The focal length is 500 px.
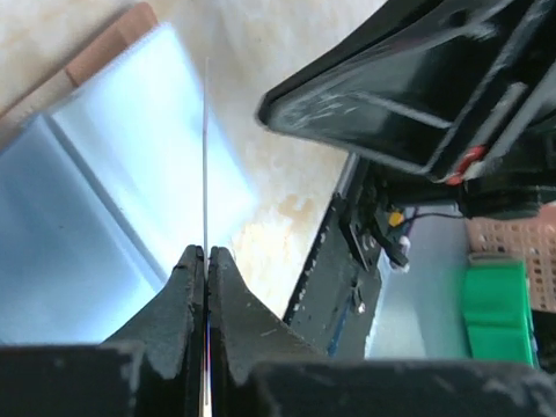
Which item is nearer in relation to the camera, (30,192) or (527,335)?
(30,192)

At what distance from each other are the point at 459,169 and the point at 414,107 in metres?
0.036

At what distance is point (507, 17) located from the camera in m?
0.204

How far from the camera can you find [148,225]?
19.6 cm

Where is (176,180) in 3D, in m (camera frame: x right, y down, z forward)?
(-0.044, -0.012, 0.211)

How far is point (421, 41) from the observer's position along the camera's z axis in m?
0.195

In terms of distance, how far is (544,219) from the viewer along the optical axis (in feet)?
2.645

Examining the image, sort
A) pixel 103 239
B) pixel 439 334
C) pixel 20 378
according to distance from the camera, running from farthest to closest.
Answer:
pixel 439 334 > pixel 103 239 > pixel 20 378

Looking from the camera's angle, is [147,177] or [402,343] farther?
[402,343]

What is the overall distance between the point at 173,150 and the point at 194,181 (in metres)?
0.023

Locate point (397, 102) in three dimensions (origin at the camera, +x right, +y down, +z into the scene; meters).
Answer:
(0.048, -0.044, 0.212)

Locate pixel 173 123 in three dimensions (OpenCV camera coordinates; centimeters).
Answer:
(-4.3, -3.5, 20.1)

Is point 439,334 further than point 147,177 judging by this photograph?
Yes

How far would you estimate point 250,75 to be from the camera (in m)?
0.295

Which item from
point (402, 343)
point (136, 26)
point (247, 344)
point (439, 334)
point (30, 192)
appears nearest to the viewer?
point (247, 344)

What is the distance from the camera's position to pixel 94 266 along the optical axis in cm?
17.0

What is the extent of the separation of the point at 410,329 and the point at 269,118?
419 millimetres

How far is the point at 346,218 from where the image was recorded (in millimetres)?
400

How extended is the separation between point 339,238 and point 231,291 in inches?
11.81

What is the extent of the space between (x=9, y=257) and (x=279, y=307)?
198 millimetres

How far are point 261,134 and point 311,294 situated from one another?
0.388ft

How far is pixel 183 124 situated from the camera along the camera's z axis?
0.674 ft

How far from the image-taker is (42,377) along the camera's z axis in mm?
31
